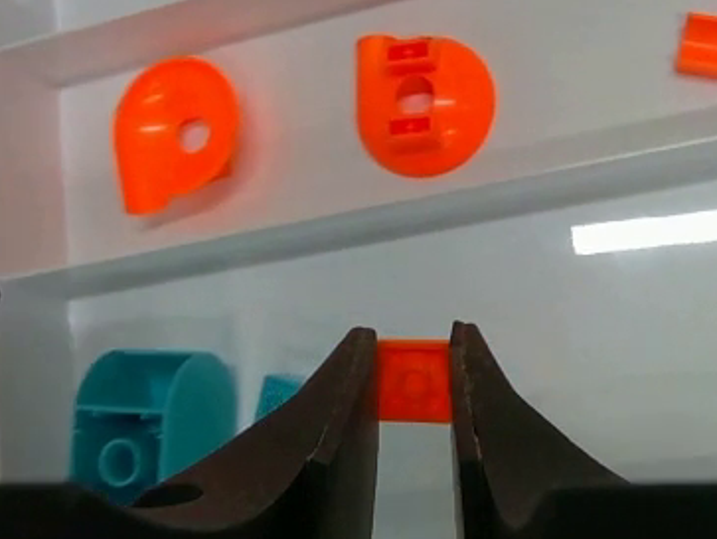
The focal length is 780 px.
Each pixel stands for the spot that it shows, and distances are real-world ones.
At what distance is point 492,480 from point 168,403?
0.537ft

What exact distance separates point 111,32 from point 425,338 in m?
0.15

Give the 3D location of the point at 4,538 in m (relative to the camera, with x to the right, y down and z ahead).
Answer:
(-0.015, 0.011, 0.035)

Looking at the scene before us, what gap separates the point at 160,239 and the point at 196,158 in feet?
0.12

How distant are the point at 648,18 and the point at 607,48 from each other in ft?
0.05

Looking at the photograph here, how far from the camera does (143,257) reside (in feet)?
0.83

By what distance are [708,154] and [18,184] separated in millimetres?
224

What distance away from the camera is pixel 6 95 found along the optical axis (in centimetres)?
27.9

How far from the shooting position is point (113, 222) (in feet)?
0.95

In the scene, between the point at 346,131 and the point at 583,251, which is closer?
the point at 583,251

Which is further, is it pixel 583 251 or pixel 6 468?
pixel 6 468

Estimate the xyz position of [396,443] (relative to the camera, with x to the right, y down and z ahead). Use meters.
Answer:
(0.012, 0.054, 0.247)

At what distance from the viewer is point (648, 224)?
0.742 ft

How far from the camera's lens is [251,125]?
276 mm

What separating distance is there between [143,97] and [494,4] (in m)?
0.12

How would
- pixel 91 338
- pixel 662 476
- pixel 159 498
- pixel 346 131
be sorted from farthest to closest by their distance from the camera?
pixel 91 338 → pixel 346 131 → pixel 662 476 → pixel 159 498

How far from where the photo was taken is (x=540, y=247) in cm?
23.7

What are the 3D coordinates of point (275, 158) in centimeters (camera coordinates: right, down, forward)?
(-2.8, -3.8, 27.1)

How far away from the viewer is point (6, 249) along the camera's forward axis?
270mm

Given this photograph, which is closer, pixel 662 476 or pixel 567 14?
pixel 662 476

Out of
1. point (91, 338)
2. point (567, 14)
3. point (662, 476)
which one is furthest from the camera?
point (91, 338)

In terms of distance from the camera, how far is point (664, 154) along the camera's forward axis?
0.20m

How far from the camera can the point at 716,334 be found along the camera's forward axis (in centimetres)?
21.7
